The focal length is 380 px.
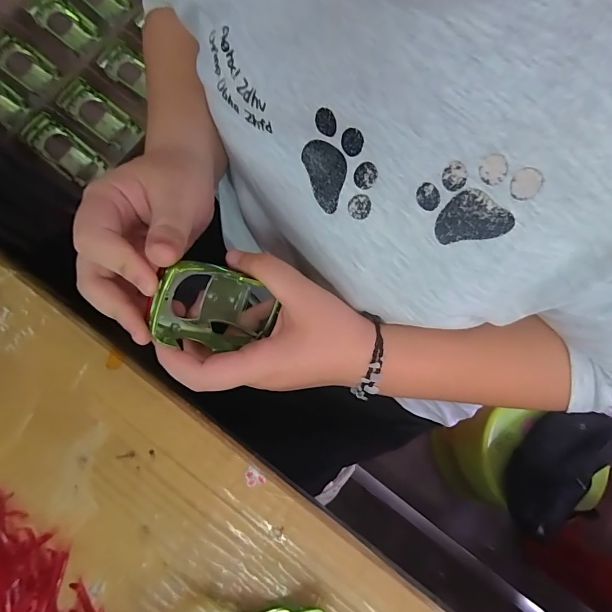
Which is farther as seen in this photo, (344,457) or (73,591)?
(344,457)

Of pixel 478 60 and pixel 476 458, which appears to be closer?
pixel 478 60

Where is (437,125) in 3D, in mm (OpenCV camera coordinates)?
(63, -85, 179)

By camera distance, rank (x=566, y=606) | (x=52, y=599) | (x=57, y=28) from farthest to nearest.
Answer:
(x=566, y=606) → (x=57, y=28) → (x=52, y=599)

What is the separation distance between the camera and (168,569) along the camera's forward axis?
0.711ft

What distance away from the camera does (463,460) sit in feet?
2.628

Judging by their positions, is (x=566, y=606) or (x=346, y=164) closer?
(x=346, y=164)

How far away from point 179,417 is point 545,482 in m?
0.694

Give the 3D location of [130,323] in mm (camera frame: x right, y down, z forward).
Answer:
(-100, 11, 229)

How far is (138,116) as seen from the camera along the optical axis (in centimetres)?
60.9

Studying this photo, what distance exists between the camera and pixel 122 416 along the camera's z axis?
0.792 ft

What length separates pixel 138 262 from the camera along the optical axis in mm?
219

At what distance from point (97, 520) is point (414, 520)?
2.205ft

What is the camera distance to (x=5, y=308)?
0.265 metres

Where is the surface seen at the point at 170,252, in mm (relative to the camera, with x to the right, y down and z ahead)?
(-73, -29, 217)

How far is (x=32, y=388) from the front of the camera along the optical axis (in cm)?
25.1

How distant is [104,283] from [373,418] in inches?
12.80

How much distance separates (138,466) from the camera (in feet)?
0.770

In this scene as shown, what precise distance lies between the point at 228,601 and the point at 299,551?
46 millimetres

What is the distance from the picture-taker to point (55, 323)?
0.264m

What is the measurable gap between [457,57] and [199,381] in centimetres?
20.9

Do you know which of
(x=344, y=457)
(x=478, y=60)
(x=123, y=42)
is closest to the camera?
(x=478, y=60)

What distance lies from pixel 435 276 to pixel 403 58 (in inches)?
4.29
